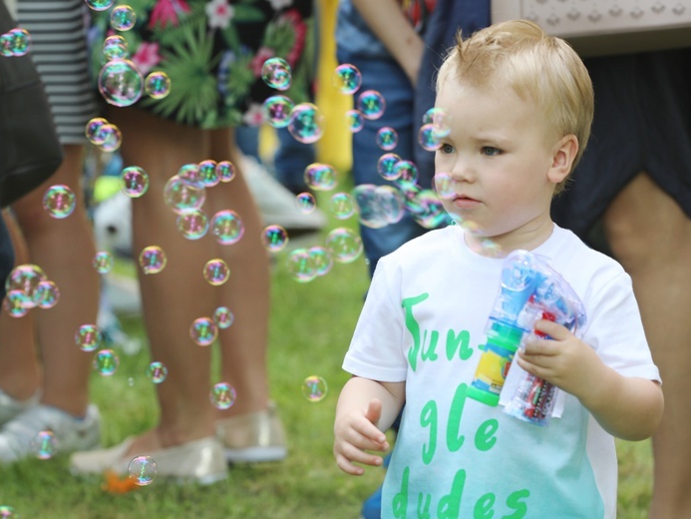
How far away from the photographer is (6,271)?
3.02 m

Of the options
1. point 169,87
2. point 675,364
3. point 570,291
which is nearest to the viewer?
point 570,291

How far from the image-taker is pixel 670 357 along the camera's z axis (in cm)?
332

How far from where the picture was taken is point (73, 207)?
398 cm

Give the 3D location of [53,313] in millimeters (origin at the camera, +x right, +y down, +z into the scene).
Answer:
(-714, 133, 4564)

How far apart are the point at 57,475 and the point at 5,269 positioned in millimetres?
1474

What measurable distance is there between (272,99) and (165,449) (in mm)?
890

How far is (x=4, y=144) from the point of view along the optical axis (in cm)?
316

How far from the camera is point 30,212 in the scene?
15.0ft

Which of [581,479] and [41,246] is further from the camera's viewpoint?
[41,246]

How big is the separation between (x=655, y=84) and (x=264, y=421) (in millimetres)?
1587

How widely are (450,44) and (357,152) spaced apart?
53cm

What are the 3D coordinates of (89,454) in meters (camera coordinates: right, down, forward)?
(-0.61, 0.47, 4.46)

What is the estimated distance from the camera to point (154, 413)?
515 centimetres

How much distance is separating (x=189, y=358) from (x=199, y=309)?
113mm

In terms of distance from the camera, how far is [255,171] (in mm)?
8108

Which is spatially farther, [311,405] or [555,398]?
[311,405]

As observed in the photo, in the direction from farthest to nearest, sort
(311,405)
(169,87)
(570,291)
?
1. (311,405)
2. (169,87)
3. (570,291)

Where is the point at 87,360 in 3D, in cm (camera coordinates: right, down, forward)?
(-64, 25, 462)

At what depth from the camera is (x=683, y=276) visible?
3.34m

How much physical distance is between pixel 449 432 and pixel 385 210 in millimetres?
1032

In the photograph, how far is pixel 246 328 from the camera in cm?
458

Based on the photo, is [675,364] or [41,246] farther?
[41,246]
